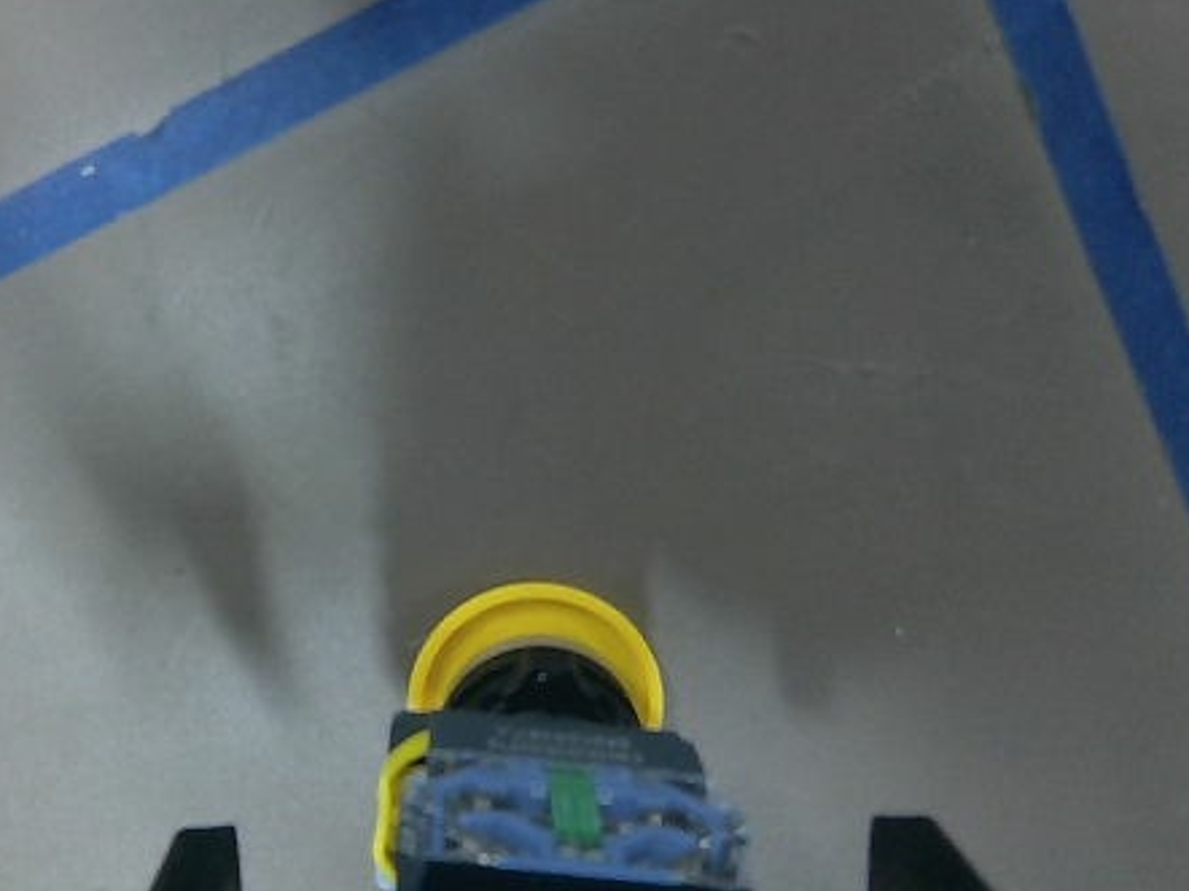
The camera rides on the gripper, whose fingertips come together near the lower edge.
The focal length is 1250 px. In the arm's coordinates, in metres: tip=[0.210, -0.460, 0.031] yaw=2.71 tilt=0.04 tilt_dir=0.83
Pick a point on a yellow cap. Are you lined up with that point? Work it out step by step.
Yellow cap: at (512, 617)
Where the gripper would land: (548, 869)
Gap right in the image ≈ -0.003 m
Gap up in the image ≈ 0.023 m
Image right, in the arm's axes = (cos(yaw), sin(yaw)) = (cos(2.71), sin(2.71)) = (-0.908, 0.418)
Image up, in the arm's axes = (-sin(yaw), cos(yaw)) = (-0.418, -0.908)
Move = gap right * image right + gap up * image up = -0.003 * (-0.908, 0.418) + 0.023 * (-0.418, -0.908) = (-0.007, -0.022) m
Goal = tip + move = (0.210, -0.460) + (-0.007, -0.022) = (0.203, -0.482) m
Length of the move = sqrt((-0.007)^2 + (-0.022)^2) = 0.023 m
Lined up (within 0.02 m)? 0.023 >= 0.02, so no
